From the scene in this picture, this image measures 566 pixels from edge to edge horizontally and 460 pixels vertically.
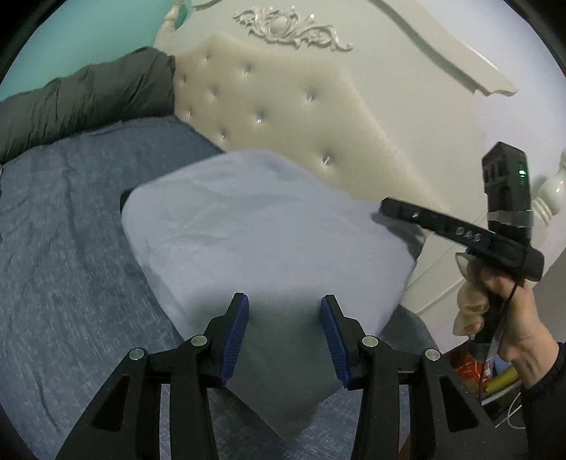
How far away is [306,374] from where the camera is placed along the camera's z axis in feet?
0.34

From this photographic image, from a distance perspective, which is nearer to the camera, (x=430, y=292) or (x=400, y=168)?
(x=400, y=168)

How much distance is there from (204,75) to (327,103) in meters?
0.40

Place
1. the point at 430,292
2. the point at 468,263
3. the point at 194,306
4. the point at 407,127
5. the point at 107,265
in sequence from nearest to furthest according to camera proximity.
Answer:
1. the point at 194,306
2. the point at 468,263
3. the point at 107,265
4. the point at 407,127
5. the point at 430,292

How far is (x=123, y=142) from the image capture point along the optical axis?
0.43 meters

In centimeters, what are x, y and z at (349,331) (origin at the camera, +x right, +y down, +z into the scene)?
(2.6, 3.7, 8.0)

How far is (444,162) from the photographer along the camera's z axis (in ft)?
0.94

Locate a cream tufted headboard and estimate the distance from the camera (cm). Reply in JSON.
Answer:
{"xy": [283, 117], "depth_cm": 41.1}

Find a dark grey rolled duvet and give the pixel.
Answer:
(84, 103)

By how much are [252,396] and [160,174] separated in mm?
462

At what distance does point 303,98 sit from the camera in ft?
1.21

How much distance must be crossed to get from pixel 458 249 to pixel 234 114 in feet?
1.93

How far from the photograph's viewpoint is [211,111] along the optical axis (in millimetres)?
514

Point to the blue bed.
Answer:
[71, 265]

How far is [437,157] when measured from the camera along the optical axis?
290mm

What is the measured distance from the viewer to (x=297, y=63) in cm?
34.0

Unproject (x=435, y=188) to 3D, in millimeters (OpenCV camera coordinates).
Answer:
(270, -93, 313)

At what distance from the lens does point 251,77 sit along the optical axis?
1.328 feet

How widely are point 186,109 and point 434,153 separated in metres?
0.69
